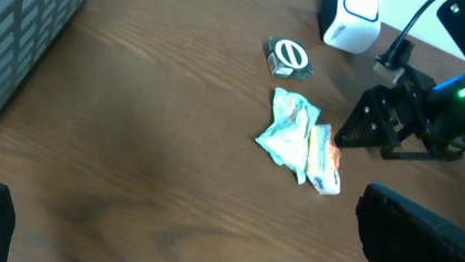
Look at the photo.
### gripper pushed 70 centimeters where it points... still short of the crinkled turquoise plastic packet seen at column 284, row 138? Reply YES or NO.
NO

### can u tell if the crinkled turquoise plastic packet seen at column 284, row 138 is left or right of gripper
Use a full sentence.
To bring the tool in line with the crinkled turquoise plastic packet seen at column 284, row 138, nudge it right.

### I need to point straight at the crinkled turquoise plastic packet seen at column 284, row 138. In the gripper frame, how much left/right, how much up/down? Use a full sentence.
To line the gripper up with the crinkled turquoise plastic packet seen at column 284, row 138 in its own frame, it should move 12.6 centimeters to the right and 18.9 centimeters down.

